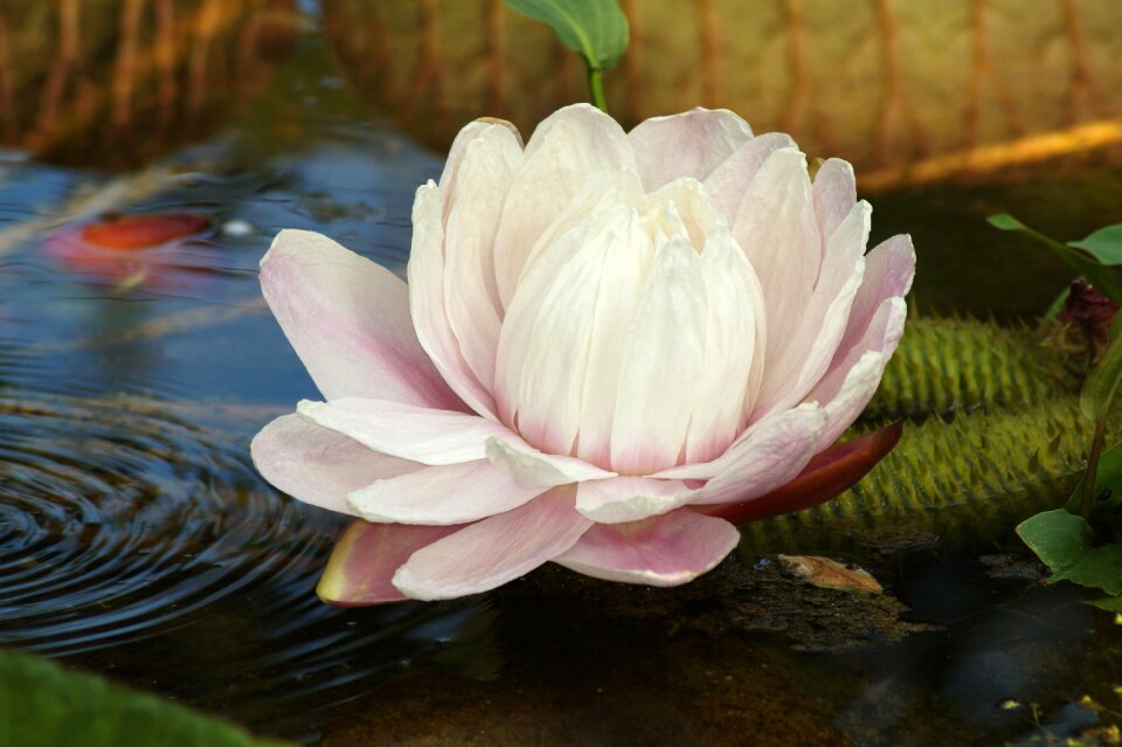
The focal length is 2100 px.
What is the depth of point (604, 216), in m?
0.762
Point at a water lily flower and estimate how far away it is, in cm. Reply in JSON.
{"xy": [584, 353], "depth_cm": 75.1}
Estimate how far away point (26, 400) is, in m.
0.980
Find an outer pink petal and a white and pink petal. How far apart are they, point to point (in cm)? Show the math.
Outer pink petal: at (476, 239), depth ≈ 80.9 cm
White and pink petal: at (407, 428), depth ≈ 75.4 cm
Gap in the image plane ≈ 7.5 cm
Depth gap = 80.9 − 75.4 = 5.5 cm
Distance = √(gap in the image plane² + depth gap²) = √(7.5² + 5.5²) = 9.3 cm
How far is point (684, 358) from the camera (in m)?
0.735
